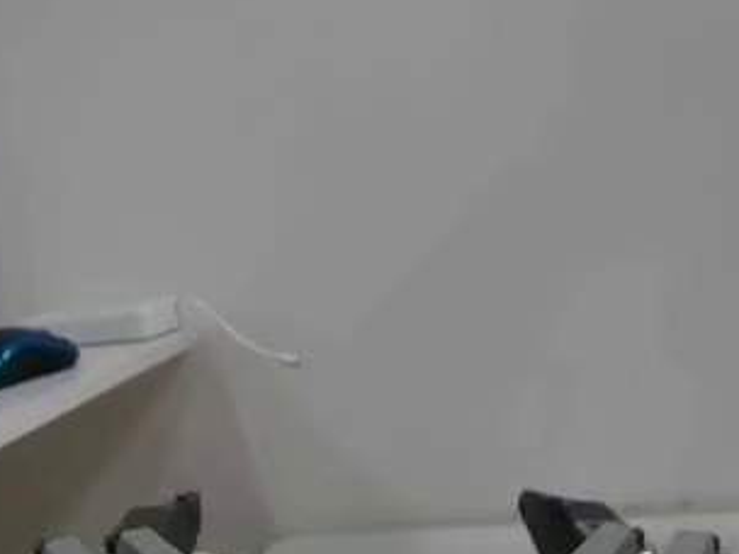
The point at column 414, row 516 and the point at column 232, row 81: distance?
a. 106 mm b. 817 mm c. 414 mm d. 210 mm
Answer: c
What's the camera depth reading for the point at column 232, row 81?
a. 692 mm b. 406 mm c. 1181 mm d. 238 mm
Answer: a
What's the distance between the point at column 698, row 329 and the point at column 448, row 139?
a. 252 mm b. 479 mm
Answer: a
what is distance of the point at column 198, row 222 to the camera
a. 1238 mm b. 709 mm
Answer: b
